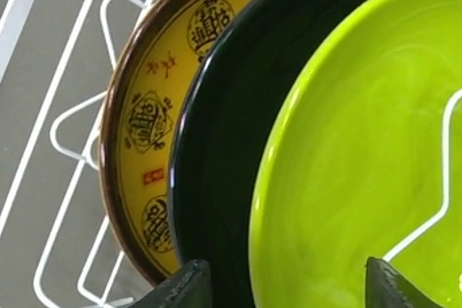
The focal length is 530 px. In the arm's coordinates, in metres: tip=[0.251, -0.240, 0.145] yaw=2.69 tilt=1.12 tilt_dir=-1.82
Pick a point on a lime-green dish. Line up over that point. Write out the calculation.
Lime-green dish: at (383, 178)
Going straight down, the gripper lands at: (303, 276)
Gap right in the image ≈ 0.021 m
Gap up in the image ≈ 0.035 m
Image right, in the arm's axes = (cos(yaw), sin(yaw)) = (cos(2.69), sin(2.69)) = (-0.900, 0.436)
Image up, in the arm's axes = (-sin(yaw), cos(yaw)) = (-0.436, -0.900)
Move = gap right · image right + gap up · image up = 0.021 · (-0.900, 0.436) + 0.035 · (-0.436, -0.900) = (-0.034, -0.022) m
Goal = tip + move = (0.251, -0.240) + (-0.034, -0.022) = (0.217, -0.262) m
Distance to move = √((-0.034)² + (-0.022)²) = 0.040 m
Already lined up (within 0.02 m)? 0.040 ≥ 0.02, so no
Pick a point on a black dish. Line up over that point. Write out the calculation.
Black dish: at (227, 164)
Going straight down, the gripper lands at: (303, 276)
Gap right in the image ≈ -0.022 m
Gap up in the image ≈ 0.036 m
Image right, in the arm's axes = (cos(yaw), sin(yaw)) = (cos(2.69), sin(2.69)) = (-0.900, 0.436)
Image up, in the arm's axes = (-sin(yaw), cos(yaw)) = (-0.436, -0.900)
Move = gap right · image right + gap up · image up = -0.022 · (-0.900, 0.436) + 0.036 · (-0.436, -0.900) = (0.004, -0.042) m
Goal = tip + move = (0.251, -0.240) + (0.004, -0.042) = (0.255, -0.282) m
Distance to move = √(0.004² + (-0.042)²) = 0.042 m
Already lined up (within 0.02 m)? 0.042 ≥ 0.02, so no
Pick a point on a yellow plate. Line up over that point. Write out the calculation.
Yellow plate: at (148, 109)
Going straight down, the gripper lands at: (303, 276)
Gap right in the image ≈ -0.056 m
Gap up in the image ≈ 0.061 m
Image right, in the arm's axes = (cos(yaw), sin(yaw)) = (cos(2.69), sin(2.69)) = (-0.900, 0.436)
Image up, in the arm's axes = (-sin(yaw), cos(yaw)) = (-0.436, -0.900)
Move = gap right · image right + gap up · image up = -0.056 · (-0.900, 0.436) + 0.061 · (-0.436, -0.900) = (0.024, -0.079) m
Goal = tip + move = (0.251, -0.240) + (0.024, -0.079) = (0.275, -0.319) m
Distance to move = √(0.024² + (-0.079)²) = 0.083 m
Already lined up (within 0.02 m)? 0.083 ≥ 0.02, so no
